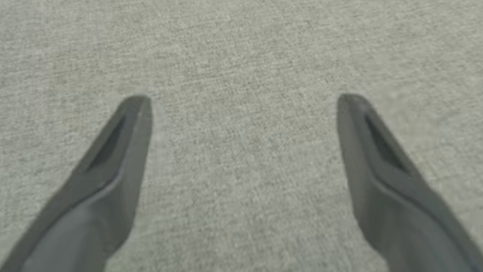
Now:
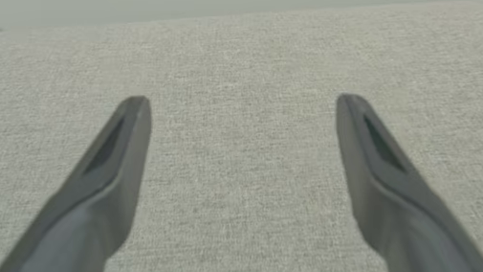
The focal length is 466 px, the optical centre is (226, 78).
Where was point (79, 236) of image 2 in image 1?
on the gripper
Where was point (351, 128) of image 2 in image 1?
on the gripper
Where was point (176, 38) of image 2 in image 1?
out of view
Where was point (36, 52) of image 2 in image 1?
out of view
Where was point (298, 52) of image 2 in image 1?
out of view
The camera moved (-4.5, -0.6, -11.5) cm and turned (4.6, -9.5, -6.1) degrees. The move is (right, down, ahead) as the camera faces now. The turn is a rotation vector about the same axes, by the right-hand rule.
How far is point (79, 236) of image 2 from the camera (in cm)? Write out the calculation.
Same point in image 1: it moves with the camera, so can't triangulate
Depth ~ 7.0 cm
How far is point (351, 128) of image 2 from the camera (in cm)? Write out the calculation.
Same point in image 1: it moves with the camera, so can't triangulate
Depth ~ 9.7 cm
